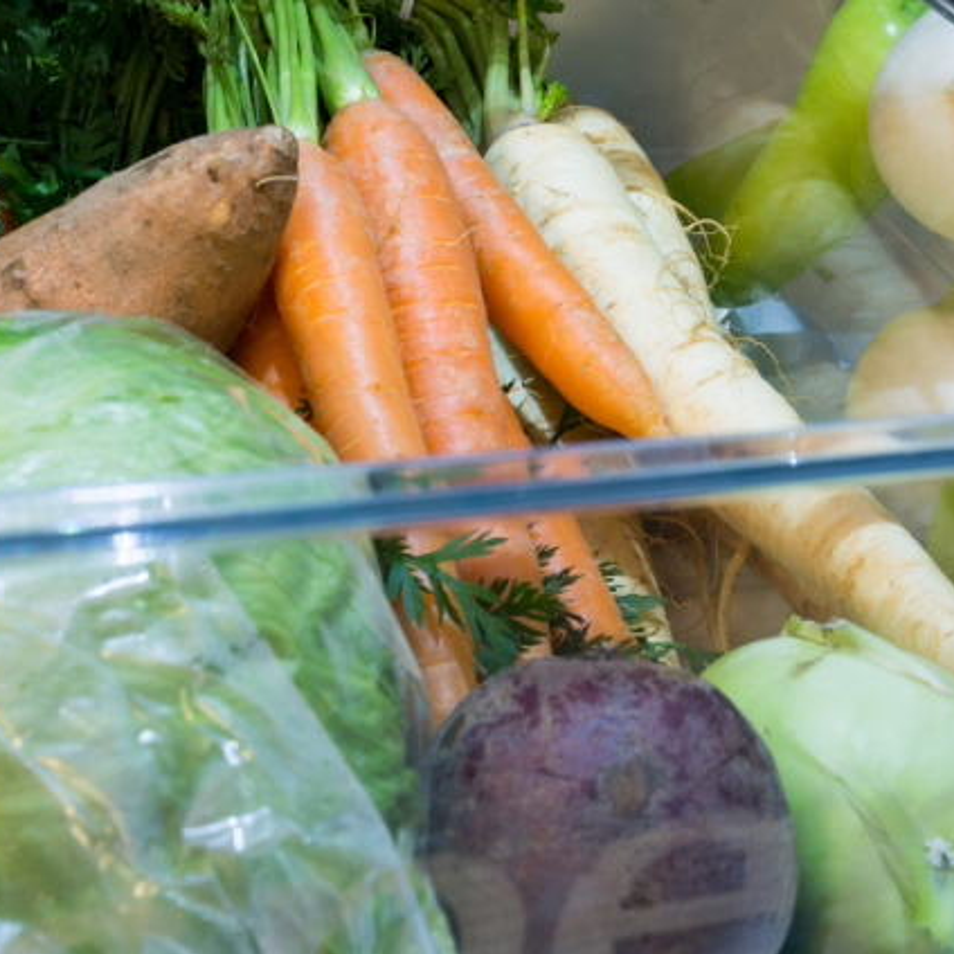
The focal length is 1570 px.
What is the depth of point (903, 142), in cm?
49.9
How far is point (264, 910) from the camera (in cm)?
28.5
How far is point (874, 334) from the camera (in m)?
0.492
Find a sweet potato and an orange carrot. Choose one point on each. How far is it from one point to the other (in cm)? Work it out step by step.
Sweet potato: pixel (151, 244), depth ≈ 43.5 cm
Orange carrot: pixel (354, 370), depth ≈ 45.6 cm
Offset in the image plane ≈ 6.2 cm
Depth offset = 45.6 - 43.5 = 2.1 cm
Distance = sqrt(offset in the image plane^2 + depth offset^2) = sqrt(6.2^2 + 2.1^2) = 6.5 cm
